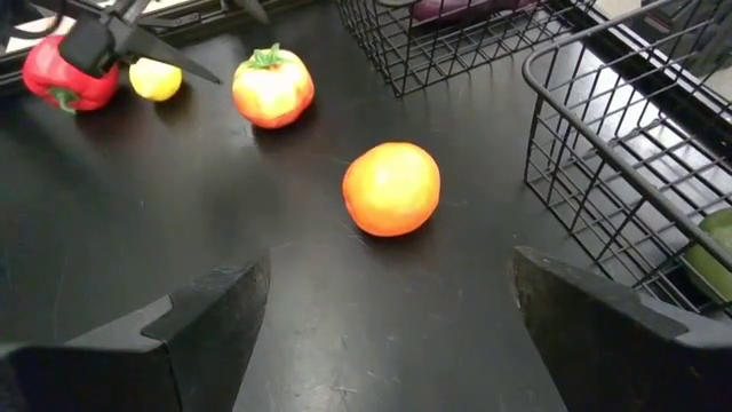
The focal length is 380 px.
In reality, the round orange fruit at 391,189 is 77 millimeters wide.
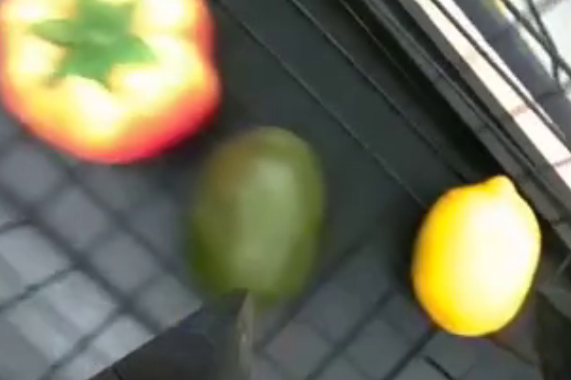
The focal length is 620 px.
In reality, the lemon at 477,256 is 56 millimeters wide.
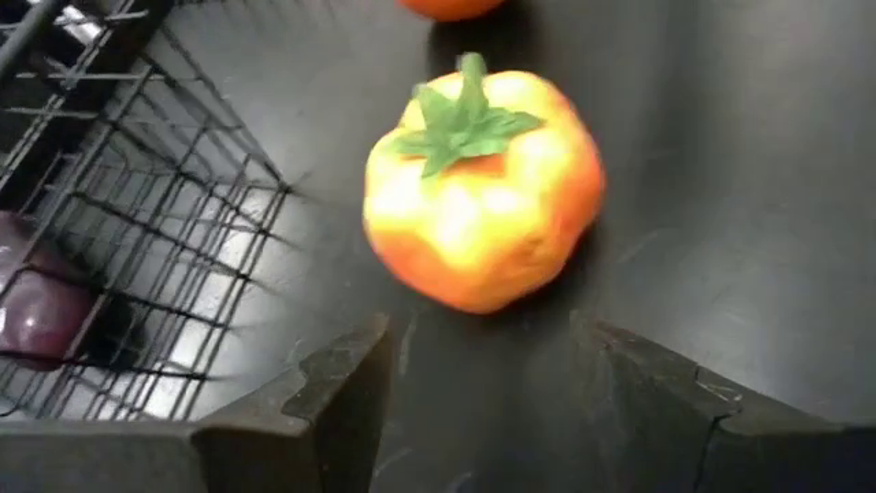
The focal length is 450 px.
In reality, the pepper at 482,192 is 67 millimeters wide.
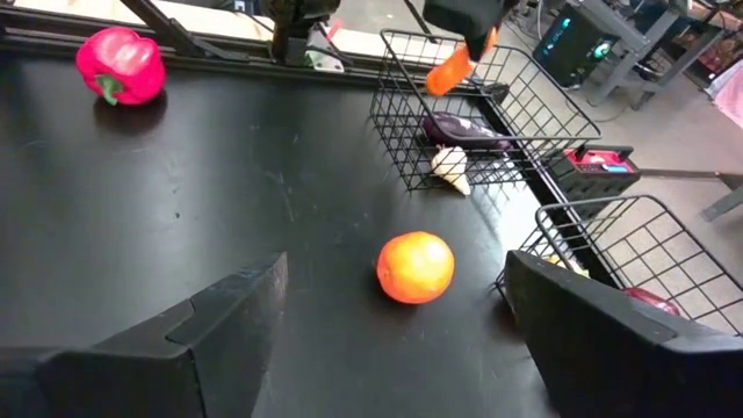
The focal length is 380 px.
In reality, the orange at 415,266 is 81 millimeters wide.
